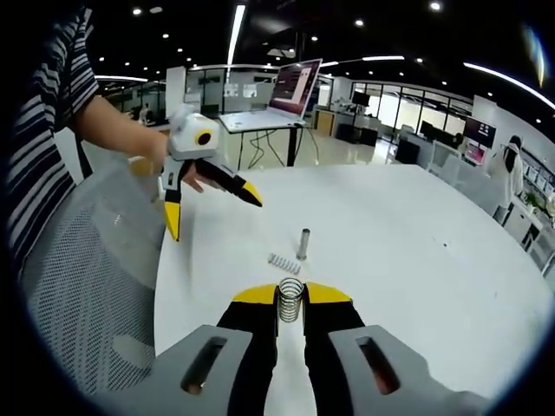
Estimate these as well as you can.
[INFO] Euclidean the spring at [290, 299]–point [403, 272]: 26.8 centimeters
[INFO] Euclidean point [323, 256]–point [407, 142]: 487.0 centimeters
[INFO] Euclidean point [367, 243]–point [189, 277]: 32.1 centimeters
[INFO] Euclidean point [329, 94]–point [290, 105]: 582.8 centimeters
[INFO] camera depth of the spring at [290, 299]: 11.1 centimeters
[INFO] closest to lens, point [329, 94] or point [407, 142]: Point [407, 142]
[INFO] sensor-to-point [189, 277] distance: 23.4 centimeters
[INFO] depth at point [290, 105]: 62.9 centimeters
